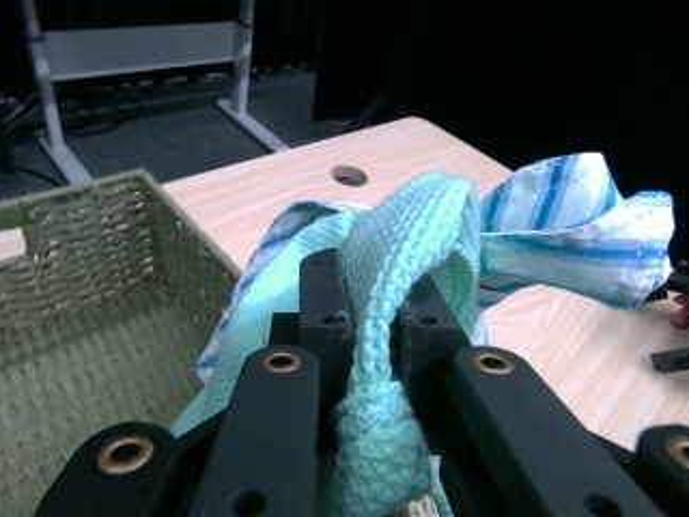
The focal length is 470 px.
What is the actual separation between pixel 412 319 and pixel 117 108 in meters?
2.124

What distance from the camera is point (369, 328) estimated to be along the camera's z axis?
3.30 inches

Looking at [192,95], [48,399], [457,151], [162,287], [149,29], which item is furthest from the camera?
[192,95]

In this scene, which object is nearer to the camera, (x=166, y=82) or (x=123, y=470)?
(x=123, y=470)

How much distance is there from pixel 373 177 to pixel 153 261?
0.327 metres

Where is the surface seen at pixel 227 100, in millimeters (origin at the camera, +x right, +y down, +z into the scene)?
(-542, -730, 2123)

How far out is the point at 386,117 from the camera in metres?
1.839

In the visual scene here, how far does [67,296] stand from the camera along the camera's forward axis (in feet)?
1.161

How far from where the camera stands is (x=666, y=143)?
3.600ft

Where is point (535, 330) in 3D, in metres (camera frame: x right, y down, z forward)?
(0.189, 0.072, 0.477)

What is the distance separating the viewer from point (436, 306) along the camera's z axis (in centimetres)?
8.7

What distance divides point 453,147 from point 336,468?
2.353ft

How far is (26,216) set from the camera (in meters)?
0.300

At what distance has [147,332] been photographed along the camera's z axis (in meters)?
0.366

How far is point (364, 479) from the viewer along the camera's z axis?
7.6cm

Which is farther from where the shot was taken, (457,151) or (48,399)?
(457,151)

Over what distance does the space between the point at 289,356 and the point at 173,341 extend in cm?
32.4

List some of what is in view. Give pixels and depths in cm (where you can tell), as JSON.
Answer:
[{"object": "green cloth", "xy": [384, 319], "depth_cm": 8.5}, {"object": "blue-and-white striped cloth", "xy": [571, 220]}]
